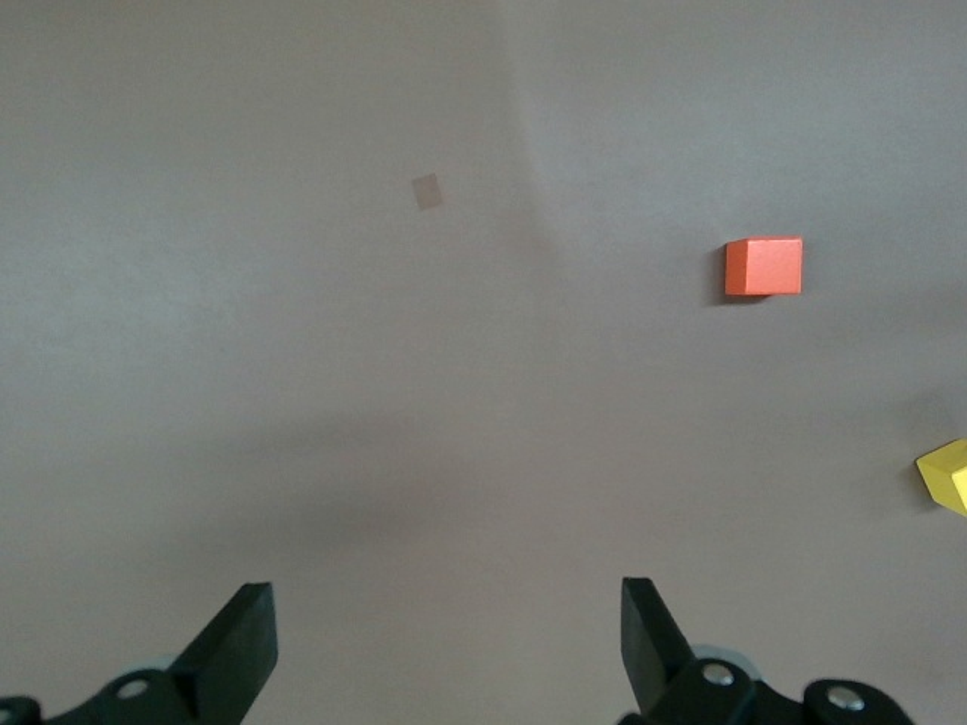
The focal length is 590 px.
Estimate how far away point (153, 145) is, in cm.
54.5
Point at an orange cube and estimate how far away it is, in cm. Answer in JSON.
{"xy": [763, 265], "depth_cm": 50.3}
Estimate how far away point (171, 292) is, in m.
0.562
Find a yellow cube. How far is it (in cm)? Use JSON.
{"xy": [942, 467], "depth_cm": 54.7}
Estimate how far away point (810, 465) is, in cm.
57.5
